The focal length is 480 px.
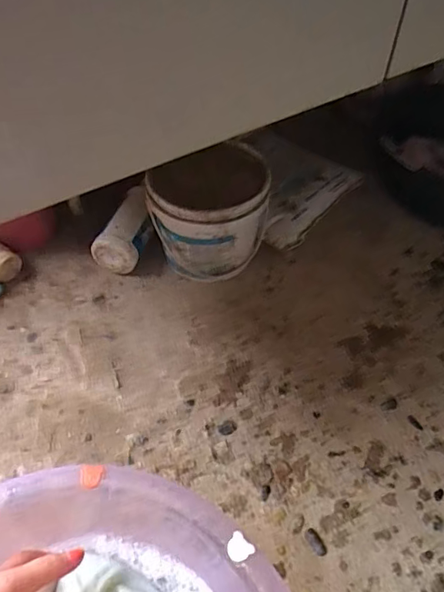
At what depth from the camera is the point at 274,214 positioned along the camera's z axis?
0.72 meters

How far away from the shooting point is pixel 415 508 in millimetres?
519

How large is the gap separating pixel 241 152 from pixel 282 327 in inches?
9.57

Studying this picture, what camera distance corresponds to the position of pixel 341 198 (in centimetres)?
77.7

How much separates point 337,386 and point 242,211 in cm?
24.4

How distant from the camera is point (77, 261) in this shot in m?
0.72

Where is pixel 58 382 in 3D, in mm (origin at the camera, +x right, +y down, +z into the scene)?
(-203, 107, 596)

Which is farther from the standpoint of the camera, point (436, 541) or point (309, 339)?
point (309, 339)

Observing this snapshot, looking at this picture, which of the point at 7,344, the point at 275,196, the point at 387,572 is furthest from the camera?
the point at 275,196

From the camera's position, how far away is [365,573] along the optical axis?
0.48 metres

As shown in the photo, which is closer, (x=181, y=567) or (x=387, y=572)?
(x=181, y=567)

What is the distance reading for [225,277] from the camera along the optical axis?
69.5 cm

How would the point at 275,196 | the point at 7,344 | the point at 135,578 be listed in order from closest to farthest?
1. the point at 135,578
2. the point at 7,344
3. the point at 275,196

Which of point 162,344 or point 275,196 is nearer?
point 162,344

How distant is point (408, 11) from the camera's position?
12.44 inches

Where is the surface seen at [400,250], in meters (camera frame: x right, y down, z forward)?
(0.275, -0.072, 0.746)

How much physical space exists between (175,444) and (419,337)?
346mm

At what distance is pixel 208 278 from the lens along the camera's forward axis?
2.264 ft

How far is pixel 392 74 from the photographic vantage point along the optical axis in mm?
352

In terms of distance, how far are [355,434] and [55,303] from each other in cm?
42.9

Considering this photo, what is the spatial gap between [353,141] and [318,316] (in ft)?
1.26

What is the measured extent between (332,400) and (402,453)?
9.1cm

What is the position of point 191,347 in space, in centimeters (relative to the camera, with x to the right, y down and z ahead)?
(-4.1, 6.7, 63.2)
